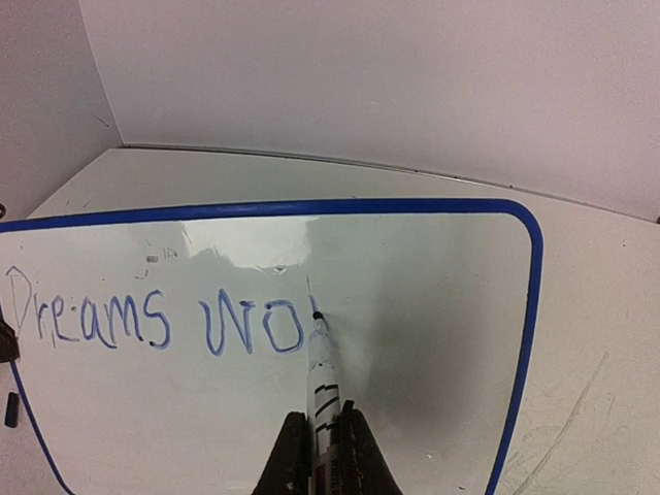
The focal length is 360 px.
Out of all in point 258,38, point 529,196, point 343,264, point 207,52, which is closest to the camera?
point 343,264

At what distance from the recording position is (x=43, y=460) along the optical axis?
22.2 centimetres

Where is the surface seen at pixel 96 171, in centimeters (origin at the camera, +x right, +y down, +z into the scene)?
(-47.2, -15.7, 63.2)

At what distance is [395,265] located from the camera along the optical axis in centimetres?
13.6

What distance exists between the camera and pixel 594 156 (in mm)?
398

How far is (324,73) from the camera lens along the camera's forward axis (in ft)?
1.608

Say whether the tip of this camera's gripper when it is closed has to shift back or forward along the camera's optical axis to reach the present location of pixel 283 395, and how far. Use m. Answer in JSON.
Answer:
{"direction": "forward", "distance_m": 0.054}

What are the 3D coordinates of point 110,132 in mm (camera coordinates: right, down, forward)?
(-513, -277, 731)

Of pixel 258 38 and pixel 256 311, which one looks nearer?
pixel 256 311

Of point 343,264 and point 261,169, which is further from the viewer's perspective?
point 261,169

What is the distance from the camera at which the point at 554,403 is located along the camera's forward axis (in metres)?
0.240

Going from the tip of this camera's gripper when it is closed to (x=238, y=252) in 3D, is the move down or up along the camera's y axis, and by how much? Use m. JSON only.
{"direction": "up", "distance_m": 0.049}

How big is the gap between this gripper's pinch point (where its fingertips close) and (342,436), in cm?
1.9

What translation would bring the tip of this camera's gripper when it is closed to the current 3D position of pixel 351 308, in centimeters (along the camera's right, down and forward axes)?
(0.9, -2.6, 4.6)

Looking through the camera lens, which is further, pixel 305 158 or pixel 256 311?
pixel 305 158

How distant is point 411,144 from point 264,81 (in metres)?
0.258

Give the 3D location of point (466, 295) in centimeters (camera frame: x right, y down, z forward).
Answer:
(5.9, 2.0, 13.7)

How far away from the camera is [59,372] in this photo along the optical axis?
0.155 metres

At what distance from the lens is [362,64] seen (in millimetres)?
458

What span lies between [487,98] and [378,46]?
6.44 inches

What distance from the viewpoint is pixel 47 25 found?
0.475m

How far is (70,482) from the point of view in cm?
17.7

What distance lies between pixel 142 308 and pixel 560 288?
0.389 m

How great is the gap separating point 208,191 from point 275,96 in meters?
0.190

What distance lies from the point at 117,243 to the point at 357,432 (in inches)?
4.91

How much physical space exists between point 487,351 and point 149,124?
782mm

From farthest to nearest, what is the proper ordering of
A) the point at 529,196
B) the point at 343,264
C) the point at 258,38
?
1. the point at 258,38
2. the point at 529,196
3. the point at 343,264
